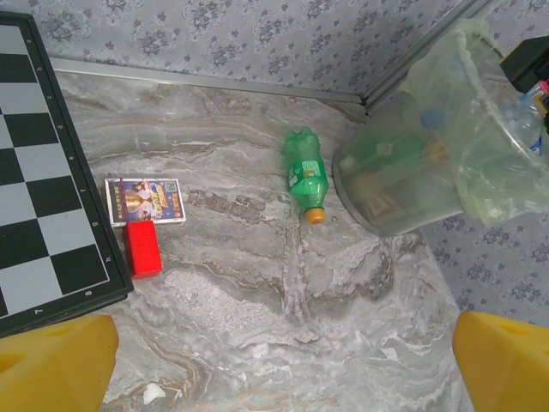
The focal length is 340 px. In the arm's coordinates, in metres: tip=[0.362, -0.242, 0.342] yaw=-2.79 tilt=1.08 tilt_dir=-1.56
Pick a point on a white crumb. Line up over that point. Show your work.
White crumb: pixel (153, 390)
Spot straight below the gripper: (113, 385)
Offset right in the picture ~ 0.039 m
Offset up in the picture ~ -0.004 m
Picture right, in the arm's axes = (cos(yaw), sin(yaw)) = (cos(-2.79), sin(-2.79)) = (-0.939, -0.344)
Picture up, in the arm's axes = (-sin(yaw), cos(yaw)) = (0.344, -0.939)
Move = offset right * picture right + offset up * picture up = 0.039 * (-0.939, -0.344) + (-0.004) * (0.344, -0.939) = (-0.038, -0.010) m
New position = tip + move = (0.362, -0.242) + (-0.038, -0.010) = (0.324, -0.252) m
Length of the move = sqrt((-0.038)**2 + (-0.010)**2) = 0.039 m
Lined up before moving (within 0.02 m)? 0.039 >= 0.02, so no
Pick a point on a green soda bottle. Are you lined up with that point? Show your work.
Green soda bottle: pixel (307, 182)
Spot straight below the gripper: (113, 385)
Offset right in the picture ~ 0.206 m
Offset up in the picture ~ 0.283 m
Picture right, in the arm's axes = (cos(yaw), sin(yaw)) = (cos(-2.79), sin(-2.79)) = (-0.939, -0.344)
Picture up, in the arm's axes = (-sin(yaw), cos(yaw)) = (0.344, -0.939)
Move = offset right * picture right + offset up * picture up = 0.206 * (-0.939, -0.344) + 0.283 * (0.344, -0.939) = (-0.096, -0.337) m
New position = tip + move = (0.362, -0.242) + (-0.096, -0.337) = (0.266, -0.579) m
Length of the move = sqrt((-0.096)**2 + (-0.337)**2) = 0.350 m
Lined up (within 0.02 m)? 0.350 >= 0.02, so no
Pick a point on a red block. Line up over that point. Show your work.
Red block: pixel (143, 255)
Spot straight below the gripper: (113, 385)
Offset right in the picture ~ -0.003 m
Offset up in the picture ~ 0.126 m
Picture right, in the arm's axes = (cos(yaw), sin(yaw)) = (cos(-2.79), sin(-2.79)) = (-0.939, -0.344)
Picture up, in the arm's axes = (-sin(yaw), cos(yaw)) = (0.344, -0.939)
Move = offset right * picture right + offset up * picture up = -0.003 * (-0.939, -0.344) + 0.126 * (0.344, -0.939) = (0.046, -0.117) m
New position = tip + move = (0.362, -0.242) + (0.046, -0.117) = (0.408, -0.359) m
Length of the move = sqrt(0.046**2 + (-0.117)**2) = 0.126 m
Lined up before moving (within 0.02 m)? 0.126 >= 0.02, so no
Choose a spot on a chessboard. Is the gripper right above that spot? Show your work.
Chessboard: pixel (63, 270)
Spot straight below the gripper: (113, 385)
Offset right in the picture ~ -0.071 m
Offset up in the picture ~ 0.091 m
Picture right, in the arm's axes = (cos(yaw), sin(yaw)) = (cos(-2.79), sin(-2.79)) = (-0.939, -0.344)
Picture up, in the arm's axes = (-sin(yaw), cos(yaw)) = (0.344, -0.939)
Move = offset right * picture right + offset up * picture up = -0.071 * (-0.939, -0.344) + 0.091 * (0.344, -0.939) = (0.098, -0.061) m
New position = tip + move = (0.362, -0.242) + (0.098, -0.061) = (0.460, -0.303) m
Length of the move = sqrt(0.098**2 + (-0.061)**2) = 0.115 m
Lined up (within 0.02 m)? 0.115 >= 0.02, so no
